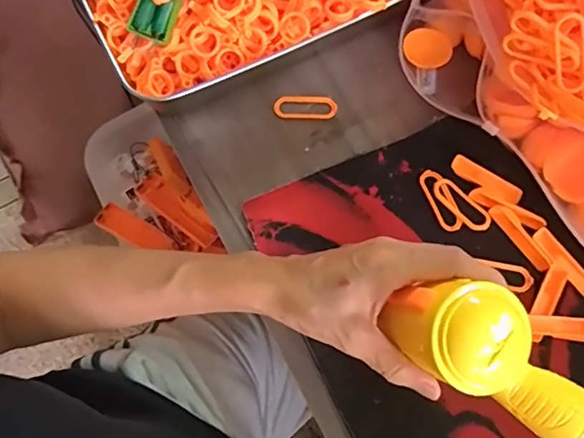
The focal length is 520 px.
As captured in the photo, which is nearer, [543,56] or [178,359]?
[543,56]

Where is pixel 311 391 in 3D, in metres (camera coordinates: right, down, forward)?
(0.015, 0.130, 0.390)

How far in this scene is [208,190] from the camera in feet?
1.453

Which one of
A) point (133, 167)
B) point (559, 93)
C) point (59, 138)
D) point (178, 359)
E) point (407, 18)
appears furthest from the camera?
point (59, 138)

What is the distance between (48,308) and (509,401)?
291mm

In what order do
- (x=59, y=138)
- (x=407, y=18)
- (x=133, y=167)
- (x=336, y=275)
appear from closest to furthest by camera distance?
(x=336, y=275) < (x=407, y=18) < (x=133, y=167) < (x=59, y=138)

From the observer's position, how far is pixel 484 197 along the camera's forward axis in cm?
42.7

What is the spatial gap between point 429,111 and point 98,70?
0.611 m

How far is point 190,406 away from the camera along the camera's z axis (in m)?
0.469

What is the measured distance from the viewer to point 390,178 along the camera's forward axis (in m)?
0.440

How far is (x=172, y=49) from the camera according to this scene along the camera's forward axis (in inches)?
16.53

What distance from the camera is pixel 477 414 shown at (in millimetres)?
382

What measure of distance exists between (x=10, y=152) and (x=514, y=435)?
2.894 feet

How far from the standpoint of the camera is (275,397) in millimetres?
525

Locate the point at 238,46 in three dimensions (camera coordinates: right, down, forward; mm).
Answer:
(-43, -139, 420)

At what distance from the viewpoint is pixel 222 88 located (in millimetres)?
459

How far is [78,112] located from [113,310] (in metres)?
0.645

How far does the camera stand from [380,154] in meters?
0.444

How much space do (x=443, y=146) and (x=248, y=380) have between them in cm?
28.1

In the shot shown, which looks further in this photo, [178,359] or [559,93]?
[178,359]

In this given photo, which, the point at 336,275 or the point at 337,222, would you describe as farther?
the point at 337,222

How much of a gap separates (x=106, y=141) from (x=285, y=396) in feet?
1.333

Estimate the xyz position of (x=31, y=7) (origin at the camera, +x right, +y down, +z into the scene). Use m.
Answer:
(-0.377, -0.306, 0.752)
